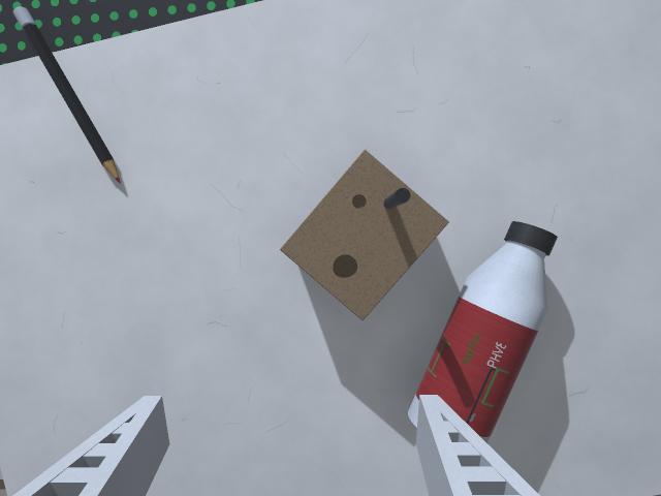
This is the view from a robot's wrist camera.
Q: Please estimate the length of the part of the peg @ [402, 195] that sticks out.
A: 5.9 cm
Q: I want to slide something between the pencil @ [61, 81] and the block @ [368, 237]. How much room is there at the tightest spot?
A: 13.7 cm
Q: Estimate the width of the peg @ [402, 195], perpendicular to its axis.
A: 0.7 cm
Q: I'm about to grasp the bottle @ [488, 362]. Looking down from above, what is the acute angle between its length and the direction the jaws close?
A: 67°
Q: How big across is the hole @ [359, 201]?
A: 0.9 cm
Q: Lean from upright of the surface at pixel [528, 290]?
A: 64°
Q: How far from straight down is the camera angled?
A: 3°
